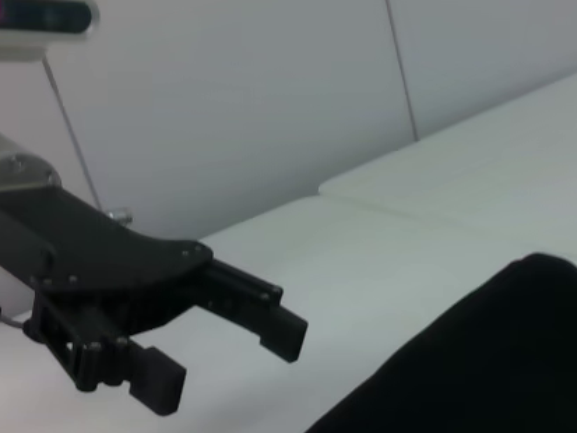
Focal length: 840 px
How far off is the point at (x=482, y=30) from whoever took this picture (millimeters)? Close to 1042 mm.
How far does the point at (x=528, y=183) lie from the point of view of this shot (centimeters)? Its depth is about 76.1 cm.
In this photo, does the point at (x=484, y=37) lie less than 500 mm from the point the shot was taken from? No.
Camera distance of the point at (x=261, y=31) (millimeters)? Approximately 916 mm.
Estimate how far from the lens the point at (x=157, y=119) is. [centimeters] It's about 88.3 cm away.
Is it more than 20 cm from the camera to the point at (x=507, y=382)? Yes.
